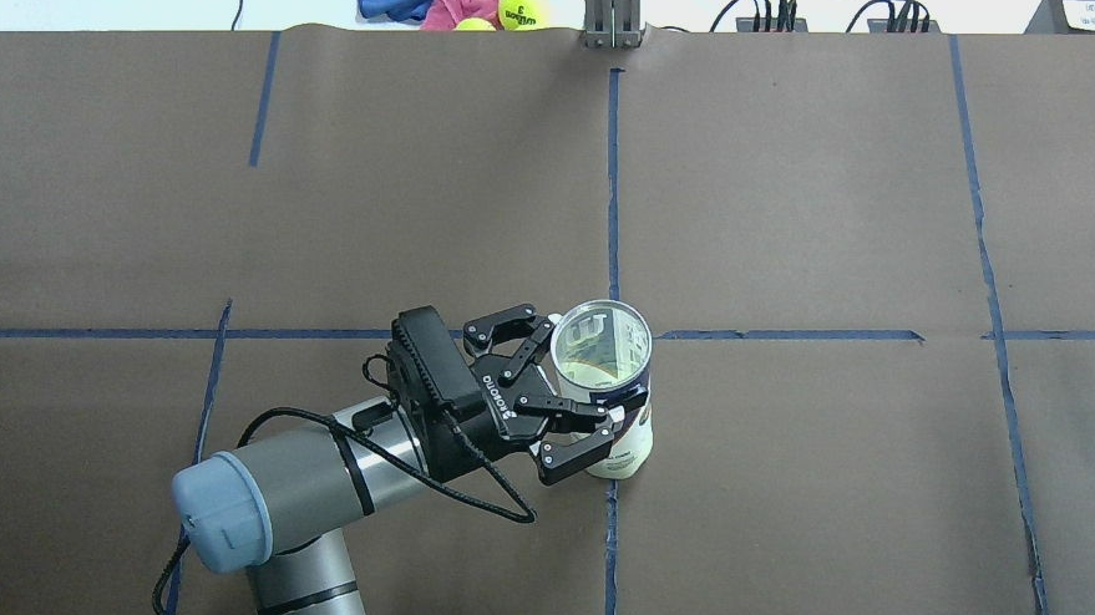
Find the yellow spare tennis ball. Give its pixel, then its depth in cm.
(517, 10), 112.3 cm
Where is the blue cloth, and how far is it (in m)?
(400, 6), 1.173 m
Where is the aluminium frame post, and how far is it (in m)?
(611, 18), 0.988 m
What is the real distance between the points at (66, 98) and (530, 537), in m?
0.747
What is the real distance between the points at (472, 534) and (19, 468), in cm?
44.3
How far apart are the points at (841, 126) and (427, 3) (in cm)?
58.8
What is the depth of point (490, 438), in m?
0.617
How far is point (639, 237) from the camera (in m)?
0.940
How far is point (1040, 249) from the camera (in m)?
0.936
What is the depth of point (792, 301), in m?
0.913
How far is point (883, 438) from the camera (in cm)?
86.0
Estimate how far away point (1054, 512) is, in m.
0.830
